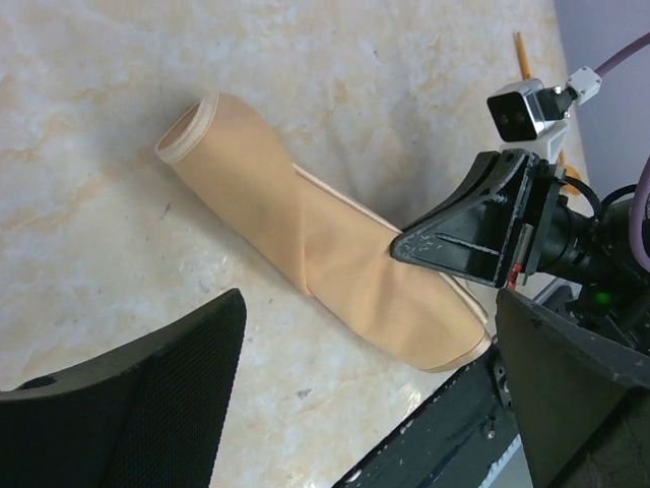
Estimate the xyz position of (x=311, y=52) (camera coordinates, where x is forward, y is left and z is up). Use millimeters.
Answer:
(333, 10, 145)

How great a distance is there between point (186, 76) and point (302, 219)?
4.51 inches

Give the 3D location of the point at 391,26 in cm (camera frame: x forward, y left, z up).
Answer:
(38.4, -6.0, 19.3)

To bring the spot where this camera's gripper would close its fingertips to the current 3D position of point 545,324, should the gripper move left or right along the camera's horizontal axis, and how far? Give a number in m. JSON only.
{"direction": "right", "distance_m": 0.039}

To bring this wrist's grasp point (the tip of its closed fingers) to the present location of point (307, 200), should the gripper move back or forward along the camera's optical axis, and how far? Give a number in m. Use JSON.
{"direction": "forward", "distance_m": 0.112}

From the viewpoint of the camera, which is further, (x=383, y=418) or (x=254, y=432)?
(x=383, y=418)

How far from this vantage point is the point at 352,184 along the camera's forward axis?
1.154ft

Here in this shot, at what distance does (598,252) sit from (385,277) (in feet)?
0.58

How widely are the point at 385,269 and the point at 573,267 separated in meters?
0.16

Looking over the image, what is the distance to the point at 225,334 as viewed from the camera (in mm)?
133

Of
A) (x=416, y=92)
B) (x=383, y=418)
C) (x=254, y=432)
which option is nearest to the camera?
(x=254, y=432)

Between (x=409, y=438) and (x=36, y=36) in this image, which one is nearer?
(x=36, y=36)

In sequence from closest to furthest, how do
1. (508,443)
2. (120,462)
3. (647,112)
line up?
(120,462) < (508,443) < (647,112)

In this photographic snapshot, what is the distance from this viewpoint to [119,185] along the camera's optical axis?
25.5 cm

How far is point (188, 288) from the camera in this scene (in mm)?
275

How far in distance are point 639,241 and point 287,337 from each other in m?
0.25

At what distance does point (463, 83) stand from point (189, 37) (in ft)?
0.92

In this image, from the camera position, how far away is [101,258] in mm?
248

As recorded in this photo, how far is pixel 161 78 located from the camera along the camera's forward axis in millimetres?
270

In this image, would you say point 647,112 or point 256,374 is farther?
point 647,112

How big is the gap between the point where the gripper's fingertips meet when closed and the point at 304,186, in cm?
12.3

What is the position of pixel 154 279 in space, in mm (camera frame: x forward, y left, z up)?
(264, 97, -20)

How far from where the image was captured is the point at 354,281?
0.30 m

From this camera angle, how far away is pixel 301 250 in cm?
27.3

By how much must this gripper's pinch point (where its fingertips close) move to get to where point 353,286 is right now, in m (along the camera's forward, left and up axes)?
(0.150, -0.004, -0.009)

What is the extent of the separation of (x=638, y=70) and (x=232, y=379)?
0.70m

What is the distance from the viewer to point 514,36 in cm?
50.6
